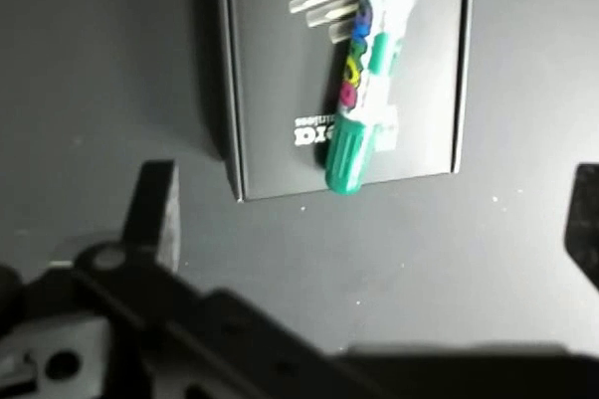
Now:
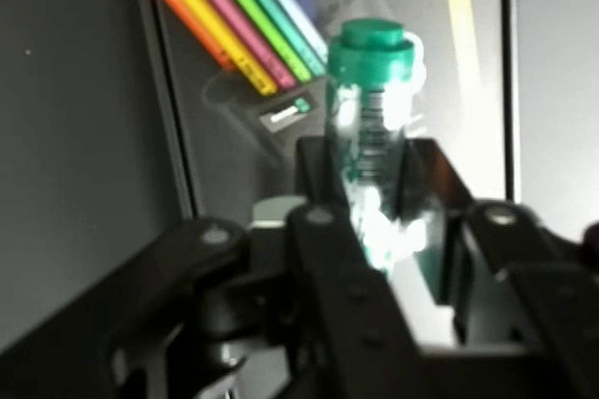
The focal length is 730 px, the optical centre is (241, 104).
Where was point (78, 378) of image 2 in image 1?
on the gripper
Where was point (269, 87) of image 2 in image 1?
out of view
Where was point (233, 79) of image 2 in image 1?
out of view
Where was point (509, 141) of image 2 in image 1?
out of view
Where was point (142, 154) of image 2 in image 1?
out of view
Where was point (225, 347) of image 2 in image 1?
on the gripper
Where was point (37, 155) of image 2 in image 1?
out of view
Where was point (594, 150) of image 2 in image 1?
out of view
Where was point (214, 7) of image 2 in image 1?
out of view
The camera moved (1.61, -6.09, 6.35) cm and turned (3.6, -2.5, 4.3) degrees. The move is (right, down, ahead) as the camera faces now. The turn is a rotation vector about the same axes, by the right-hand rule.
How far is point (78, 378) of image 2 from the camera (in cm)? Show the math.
Match in image 1: it moves with the camera, so can't triangulate
Depth: about 8.9 cm
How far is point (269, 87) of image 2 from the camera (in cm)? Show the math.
Match in image 1: out of view, so can't triangulate
Depth: about 18.9 cm
